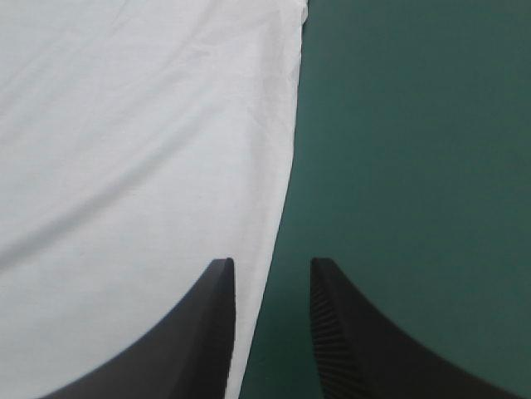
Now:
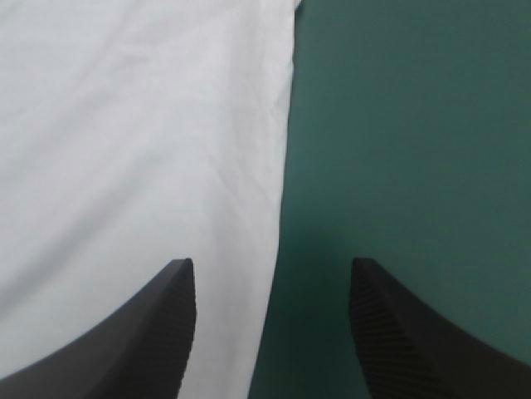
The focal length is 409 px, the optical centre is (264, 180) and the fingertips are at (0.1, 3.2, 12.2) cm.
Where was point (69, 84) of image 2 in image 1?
[158, 68]
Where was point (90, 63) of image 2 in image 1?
[172, 56]
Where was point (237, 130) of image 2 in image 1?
[266, 90]
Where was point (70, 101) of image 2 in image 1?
[158, 78]
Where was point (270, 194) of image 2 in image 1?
[288, 125]
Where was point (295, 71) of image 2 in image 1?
[303, 58]
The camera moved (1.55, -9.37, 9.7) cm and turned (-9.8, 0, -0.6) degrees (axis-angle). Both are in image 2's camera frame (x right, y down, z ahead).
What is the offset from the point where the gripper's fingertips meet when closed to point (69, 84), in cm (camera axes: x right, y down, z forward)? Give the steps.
Match in image 1: (158, 68)
Lens distortion: small
Without the rotation = (158, 68) rotated by (9.8, 0, 0.6) degrees = (153, -13)
Shift in y = -13 - 84 = -97 px
Pixels from centre = -13 - 180 = -193 px
Depth = (focal length · move down - pixels from centre · move ahead) / shift = (409 · (-9.37) - (-193) · 9.7) / (-97) = (-3832.33 - (-1872.1)) / (-97) = -1960.23 / (-97) = 20.2 cm
Right of the camera = (x - centre x) · depth / focal length = (69 - 264) · 20.2 / 409 = -9.6 cm
Down from the camera = (y - centre y) · depth / focal length = (84 - 180) · 20.2 / 409 = -4.7 cm
Offset = (right, down, depth) - fingertips = (-9.6, -4.7, 20.2) - (0.1, 3.2, 12.2) = (-9.7, -7.9, 8.0) cm
Is that point where the fingertips would close? no
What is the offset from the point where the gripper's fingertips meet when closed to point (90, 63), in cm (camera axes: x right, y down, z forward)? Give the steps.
Match in image 1: (172, 56)
Lens distortion: small
Without the rotation = (172, 56) rotated by (9.8, 0, 0.6) degrees = (167, -26)
Shift in y = -26 - 63 = -89 px
Pixels from centre = -26 - 180 = -206 px
Depth = (focal length · move down - pixels from centre · move ahead) / shift = (409 · (-9.37) - (-206) · 9.7) / (-89) = (-3832.33 - (-1998.2)) / (-89) = -1834.13 / (-89) = 20.6 cm
Right of the camera = (x - centre x) · depth / focal length = (90 - 264) · 20.6 / 409 = -8.8 cm
Down from the camera = (y - centre y) · depth / focal length = (63 - 180) · 20.6 / 409 = -5.9 cm
Offset = (right, down, depth) - fingertips = (-8.8, -5.9, 20.6) - (0.1, 3.2, 12.2) = (-8.9, -9.1, 8.4) cm
Is that point where the fingertips would close? no
